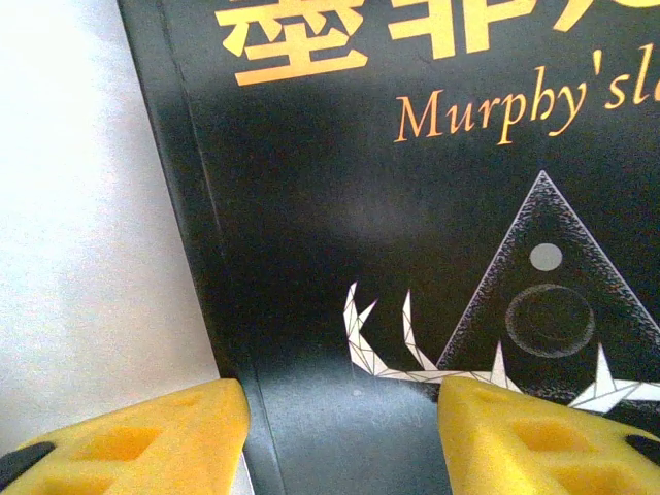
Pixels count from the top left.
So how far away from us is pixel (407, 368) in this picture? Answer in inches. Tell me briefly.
Measured from the camera, pixel (407, 368) is 3.5 inches away.
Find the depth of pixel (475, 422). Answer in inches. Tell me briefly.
The z-distance from the camera to pixel (475, 422) is 2.8 inches.
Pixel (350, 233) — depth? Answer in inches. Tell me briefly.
Measured from the camera, pixel (350, 233) is 3.1 inches away.
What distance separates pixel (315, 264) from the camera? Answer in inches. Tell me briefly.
Along the camera's viewing axis, pixel (315, 264) is 3.2 inches out.
